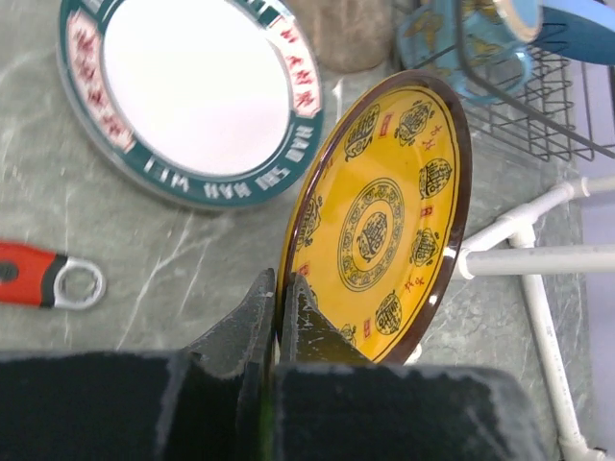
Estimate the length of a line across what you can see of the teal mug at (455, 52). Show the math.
Physical size: about 12.4 cm
Endpoints: (400, 52), (527, 52)
Size in the image = 527 - 400 = 127 px
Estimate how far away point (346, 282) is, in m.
0.190
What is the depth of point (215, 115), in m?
0.316
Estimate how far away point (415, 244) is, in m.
0.229
